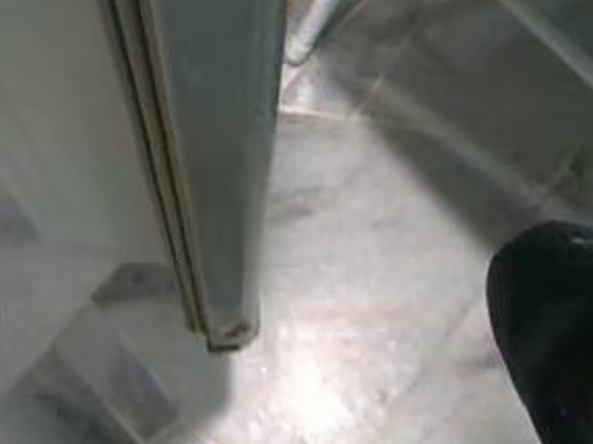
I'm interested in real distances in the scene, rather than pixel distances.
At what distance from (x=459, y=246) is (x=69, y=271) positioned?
36.0cm

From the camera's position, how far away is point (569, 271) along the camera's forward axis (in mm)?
92

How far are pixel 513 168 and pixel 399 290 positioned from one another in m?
0.163

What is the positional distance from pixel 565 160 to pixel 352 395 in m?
0.303

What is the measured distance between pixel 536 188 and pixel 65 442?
19.20 inches

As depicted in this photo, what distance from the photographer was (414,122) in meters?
0.827

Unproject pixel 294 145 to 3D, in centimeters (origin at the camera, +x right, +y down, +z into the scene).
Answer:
(-0.4, -7.4, 81.5)

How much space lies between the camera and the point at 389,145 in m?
0.819

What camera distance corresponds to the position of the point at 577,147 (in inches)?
32.48

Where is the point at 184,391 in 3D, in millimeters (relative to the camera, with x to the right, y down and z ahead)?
(-99, 149, 730)

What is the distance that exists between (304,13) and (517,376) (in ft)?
2.523

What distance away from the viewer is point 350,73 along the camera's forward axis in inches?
33.11

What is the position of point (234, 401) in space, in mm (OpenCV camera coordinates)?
(-55, 157, 729)

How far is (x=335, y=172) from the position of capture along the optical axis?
2.649 feet

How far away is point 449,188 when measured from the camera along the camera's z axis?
2.648 ft

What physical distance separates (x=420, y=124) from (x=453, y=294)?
0.169 m

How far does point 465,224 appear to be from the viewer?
79.6cm

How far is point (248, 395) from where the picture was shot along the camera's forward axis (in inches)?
28.80
